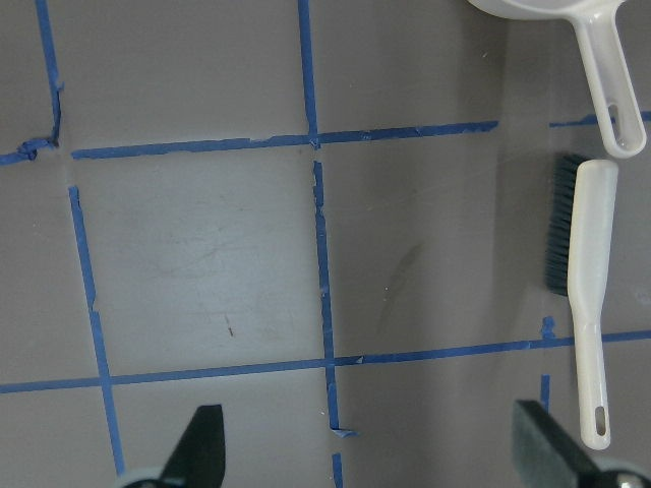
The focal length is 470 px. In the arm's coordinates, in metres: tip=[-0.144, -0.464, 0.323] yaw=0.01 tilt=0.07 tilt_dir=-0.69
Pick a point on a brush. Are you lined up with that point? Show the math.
Brush: pixel (584, 183)
Going straight down, the gripper lands at: (325, 251)
Offset right in the picture ≈ 0.237 m
Offset up in the picture ≈ 0.067 m
Picture right, in the arm's axes = (cos(yaw), sin(yaw)) = (cos(0.01), sin(0.01)) = (1.000, 0.010)
Picture up, in the arm's axes = (-sin(yaw), cos(yaw)) = (-0.010, 1.000)
Move = offset right × picture right + offset up × picture up = 0.237 × (1.000, 0.010) + 0.067 × (-0.010, 1.000) = (0.236, 0.069) m
Target = tip + move = (-0.144, -0.464) + (0.236, 0.069) = (0.092, -0.395) m
Distance to move = √(0.236² + 0.069²) = 0.246 m
Lined up (within 0.02 m)? 0.246 ≥ 0.02, so no
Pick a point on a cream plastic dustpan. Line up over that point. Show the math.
Cream plastic dustpan: pixel (591, 17)
Going straight down, the gripper lands at: (325, 251)
Offset right in the picture ≈ 0.224 m
Offset up in the picture ≈ 0.206 m
Picture right, in the arm's axes = (cos(yaw), sin(yaw)) = (cos(0.01), sin(0.01)) = (1.000, 0.010)
Picture up, in the arm's axes = (-sin(yaw), cos(yaw)) = (-0.010, 1.000)
Move = offset right × picture right + offset up × picture up = 0.224 × (1.000, 0.010) + 0.206 × (-0.010, 1.000) = (0.222, 0.208) m
Target = tip + move = (-0.144, -0.464) + (0.222, 0.208) = (0.078, -0.256) m
Distance to move = √(0.222² + 0.208²) = 0.304 m
Lined up before moving (within 0.02 m)? 0.304 ≥ 0.02, so no
